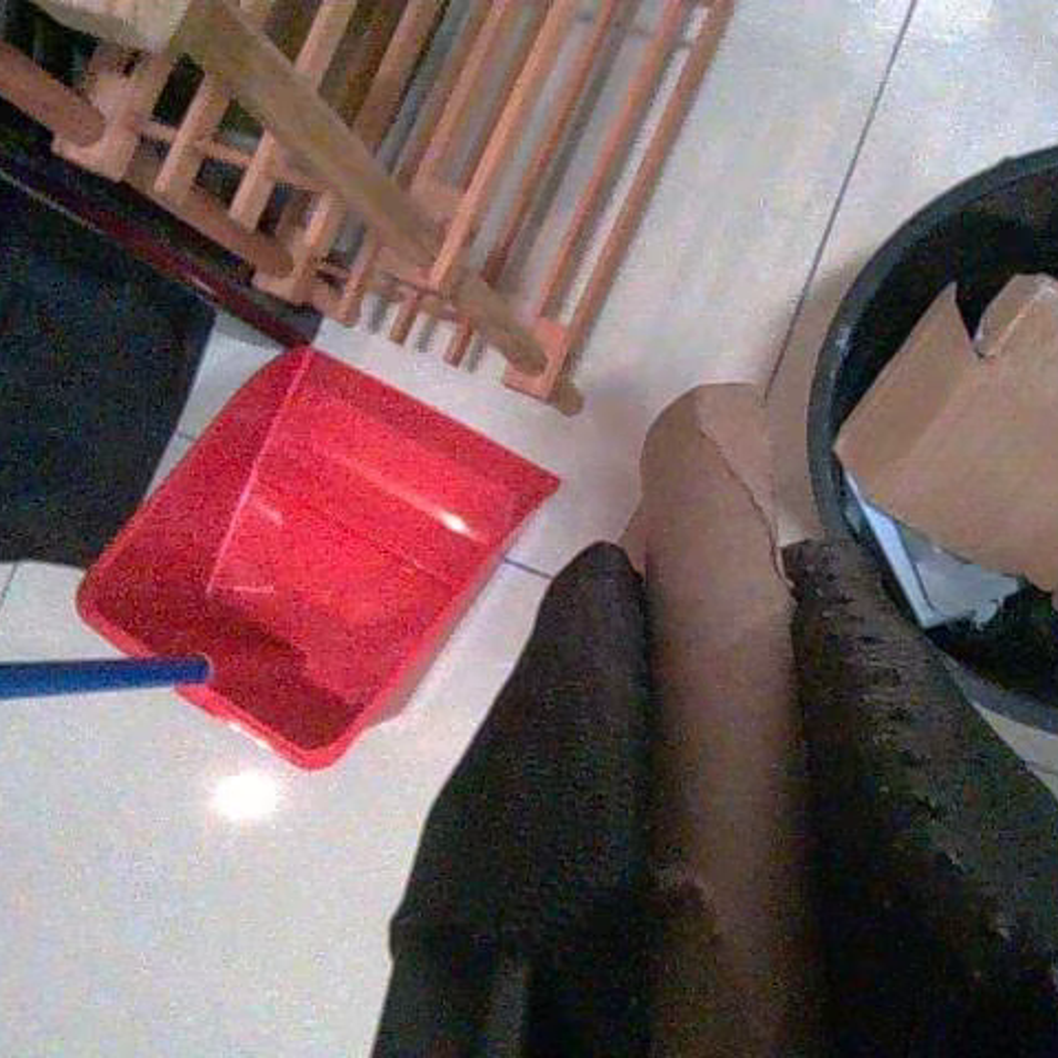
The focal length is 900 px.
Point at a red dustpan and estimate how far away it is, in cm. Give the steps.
Pixel: (322, 554)
Opposite edges: (184, 454), (444, 639)
Size in the image = √((444 - 184)² + (639 - 454)²) = 319 px
True size ≈ 24.9 cm
Depth = focal length × true size / size in the image = 900 × 24.9 / 319 = 70.3 cm
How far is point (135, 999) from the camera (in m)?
0.702
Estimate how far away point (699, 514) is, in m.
0.098
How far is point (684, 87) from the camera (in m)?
0.656
